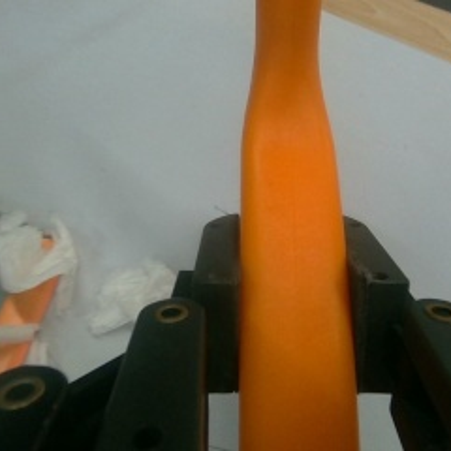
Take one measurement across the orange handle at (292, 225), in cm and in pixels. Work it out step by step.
Real span ≈ 2.2 cm
Opposite edges: (242, 227), (343, 224)
Span in pixels = √((343 - 242)² + (227 - 224)²) = 101 px
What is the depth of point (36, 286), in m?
0.192
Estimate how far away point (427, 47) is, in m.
0.319
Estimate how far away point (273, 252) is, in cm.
8.6
